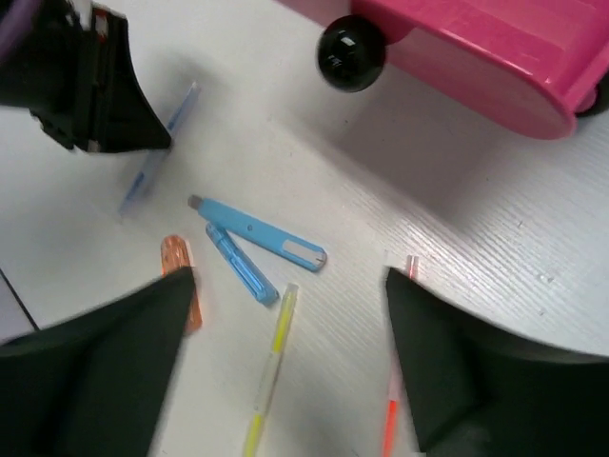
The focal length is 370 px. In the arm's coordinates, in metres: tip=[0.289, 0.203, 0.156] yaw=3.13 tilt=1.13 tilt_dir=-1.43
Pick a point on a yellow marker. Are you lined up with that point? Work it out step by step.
Yellow marker: at (271, 368)
Going straight down, the gripper lands at: (354, 296)
Error right in the image ≈ -0.066 m
Error up in the image ≈ -0.055 m
Image right, in the arm's axes = (cos(yaw), sin(yaw)) = (cos(3.13), sin(3.13)) = (-1.000, 0.012)
Image up, in the arm's axes = (-sin(yaw), cos(yaw)) = (-0.012, -1.000)
Move = error right · image right + error up · image up = -0.066 · (-1.000, 0.012) + (-0.055) · (-0.012, -1.000) = (0.067, 0.054) m
New position = tip + move = (0.289, 0.203) + (0.067, 0.054) = (0.356, 0.257) m
Distance to move = √(0.067² + 0.054²) = 0.086 m
Lined up (within 0.02 m)? 0.086 ≥ 0.02, so no
